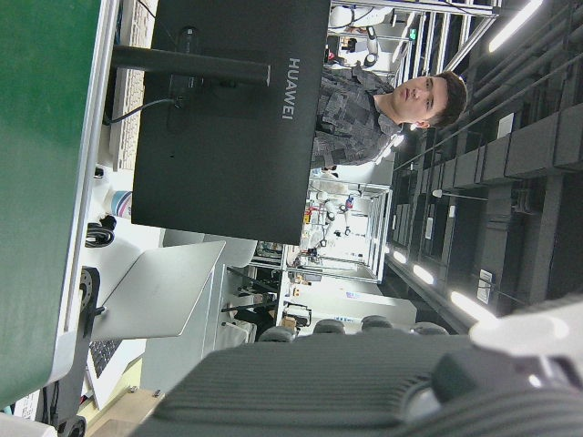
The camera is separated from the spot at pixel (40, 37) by 9.6 inches.
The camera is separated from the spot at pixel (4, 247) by 9.4 inches.
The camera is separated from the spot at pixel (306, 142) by 28.6 inches.
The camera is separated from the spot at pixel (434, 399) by 3.4 inches.
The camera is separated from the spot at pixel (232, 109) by 29.0 inches.
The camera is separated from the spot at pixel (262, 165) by 28.9 inches.
